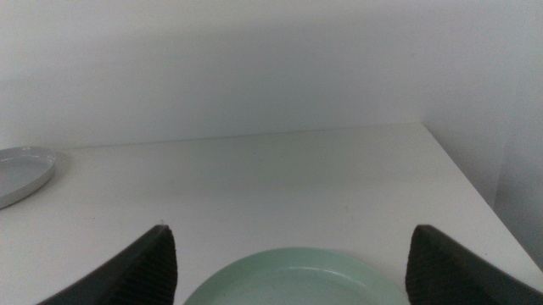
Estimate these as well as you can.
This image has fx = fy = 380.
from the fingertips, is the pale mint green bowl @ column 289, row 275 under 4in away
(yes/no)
No.

